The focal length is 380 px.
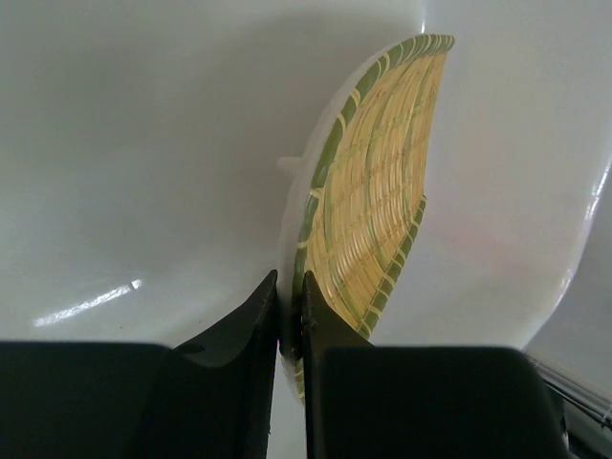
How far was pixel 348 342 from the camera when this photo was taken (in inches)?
3.11

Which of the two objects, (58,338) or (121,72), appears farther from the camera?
(58,338)

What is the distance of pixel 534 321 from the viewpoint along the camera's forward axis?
0.897 ft

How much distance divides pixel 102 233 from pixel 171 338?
0.262ft

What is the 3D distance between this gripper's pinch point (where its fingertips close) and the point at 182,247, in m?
0.08

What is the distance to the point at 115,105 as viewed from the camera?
159 mm

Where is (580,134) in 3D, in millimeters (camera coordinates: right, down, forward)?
(170, -61, 229)

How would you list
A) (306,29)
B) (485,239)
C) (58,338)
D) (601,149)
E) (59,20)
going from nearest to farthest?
1. (59,20)
2. (58,338)
3. (306,29)
4. (601,149)
5. (485,239)

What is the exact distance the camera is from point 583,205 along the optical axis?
0.25 m

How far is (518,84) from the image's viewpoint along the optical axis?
0.791ft

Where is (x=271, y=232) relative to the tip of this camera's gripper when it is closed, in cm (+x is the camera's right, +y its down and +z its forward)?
(-1.6, -1.7, 9.3)

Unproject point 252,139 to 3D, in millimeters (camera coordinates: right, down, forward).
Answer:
(-30, -52, 209)

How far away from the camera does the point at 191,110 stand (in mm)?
182

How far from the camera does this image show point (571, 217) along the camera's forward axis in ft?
0.85

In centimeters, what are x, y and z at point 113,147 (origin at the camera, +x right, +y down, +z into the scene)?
(-8.5, -3.8, 16.5)

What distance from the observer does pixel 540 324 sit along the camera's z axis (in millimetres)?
277

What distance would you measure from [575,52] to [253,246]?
219 mm

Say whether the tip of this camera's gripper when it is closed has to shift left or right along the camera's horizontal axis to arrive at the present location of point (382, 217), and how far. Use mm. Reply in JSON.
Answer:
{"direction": "right", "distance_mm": 53}

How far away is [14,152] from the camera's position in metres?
0.14

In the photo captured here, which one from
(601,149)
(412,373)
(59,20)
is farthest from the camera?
(601,149)

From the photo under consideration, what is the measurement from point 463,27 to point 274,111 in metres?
0.14

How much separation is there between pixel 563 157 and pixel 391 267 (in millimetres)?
134

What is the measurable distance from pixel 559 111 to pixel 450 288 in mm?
144

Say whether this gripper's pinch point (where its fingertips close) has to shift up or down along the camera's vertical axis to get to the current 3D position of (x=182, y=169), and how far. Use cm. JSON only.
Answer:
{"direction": "up", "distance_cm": 4.9}

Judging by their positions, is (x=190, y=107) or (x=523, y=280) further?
(x=523, y=280)

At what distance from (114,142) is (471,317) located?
25.4 cm

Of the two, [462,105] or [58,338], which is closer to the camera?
[58,338]
